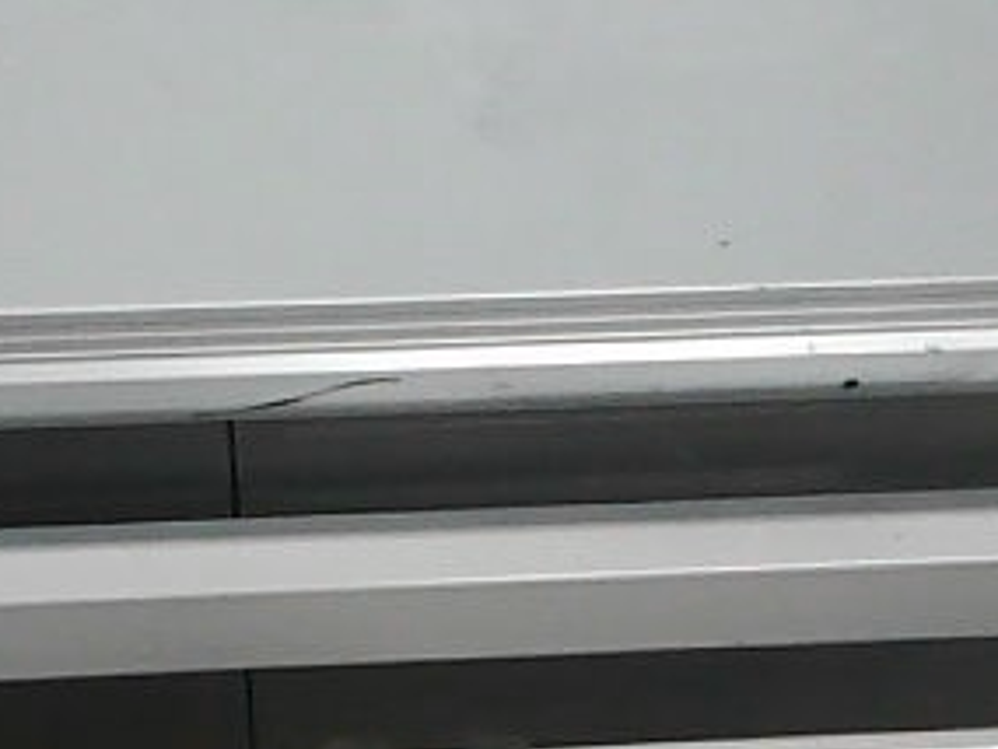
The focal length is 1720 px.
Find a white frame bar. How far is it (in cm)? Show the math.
Pixel: (425, 589)
Edges: (420, 514), (426, 661)
Span in pixels = √((426 − 420)² + (661 − 514)²) = 147 px
True span ≈ 2.6 cm
Distance from the camera = focal length × true span ÷ span in pixels = 1720 × 2.6 ÷ 147 = 30.4 cm
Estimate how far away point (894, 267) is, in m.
0.275
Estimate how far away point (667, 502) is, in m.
0.313
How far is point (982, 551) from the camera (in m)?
0.308
